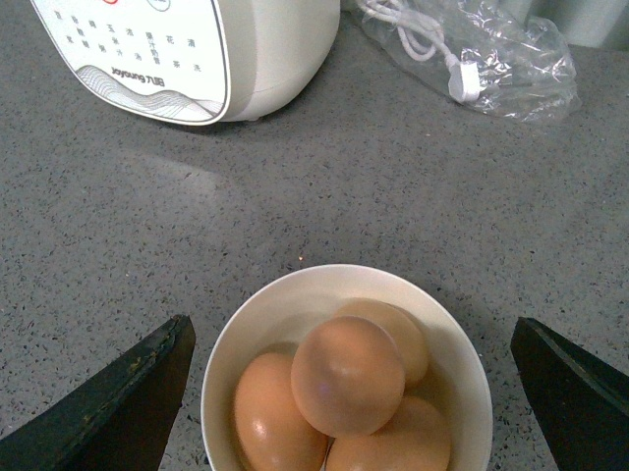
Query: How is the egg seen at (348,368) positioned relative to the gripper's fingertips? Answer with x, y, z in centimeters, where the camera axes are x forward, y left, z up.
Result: (2.8, -0.3, -2.0)
